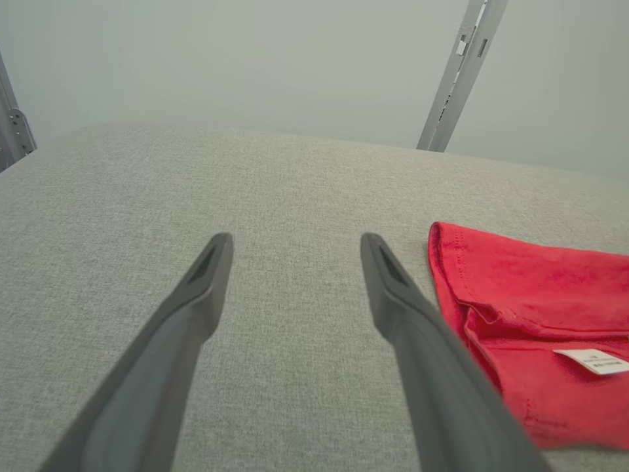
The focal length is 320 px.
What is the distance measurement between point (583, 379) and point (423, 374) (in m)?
0.188

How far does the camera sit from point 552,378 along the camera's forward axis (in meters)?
0.190

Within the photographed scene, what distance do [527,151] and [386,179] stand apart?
26.78 inches

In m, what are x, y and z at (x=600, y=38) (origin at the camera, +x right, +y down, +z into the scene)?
(0.605, -0.417, 0.679)

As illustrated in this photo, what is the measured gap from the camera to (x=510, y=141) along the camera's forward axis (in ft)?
2.694

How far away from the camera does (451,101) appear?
75.2 centimetres

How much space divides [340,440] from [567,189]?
44.7 cm

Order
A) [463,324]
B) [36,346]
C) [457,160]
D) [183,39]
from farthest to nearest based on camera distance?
[183,39] > [457,160] > [463,324] > [36,346]

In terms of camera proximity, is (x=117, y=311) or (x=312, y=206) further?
(x=312, y=206)

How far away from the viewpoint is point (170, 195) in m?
0.282

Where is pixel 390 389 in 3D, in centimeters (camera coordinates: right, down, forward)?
(4.2, 8.6, 18.6)

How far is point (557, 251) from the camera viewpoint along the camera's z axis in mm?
269

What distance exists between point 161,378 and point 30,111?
3.104ft

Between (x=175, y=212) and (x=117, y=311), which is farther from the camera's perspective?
(x=175, y=212)

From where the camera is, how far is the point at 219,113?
722mm

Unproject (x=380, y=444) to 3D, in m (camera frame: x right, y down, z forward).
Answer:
(0.033, 0.107, 0.168)

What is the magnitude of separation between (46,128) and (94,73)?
208mm

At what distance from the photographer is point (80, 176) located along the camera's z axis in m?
0.292

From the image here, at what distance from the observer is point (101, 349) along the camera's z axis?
0.564 ft

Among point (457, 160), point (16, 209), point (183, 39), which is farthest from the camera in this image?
point (183, 39)

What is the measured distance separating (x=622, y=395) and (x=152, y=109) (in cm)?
84.5

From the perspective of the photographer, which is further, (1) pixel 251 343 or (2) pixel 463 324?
(2) pixel 463 324

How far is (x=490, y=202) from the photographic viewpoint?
0.358 metres
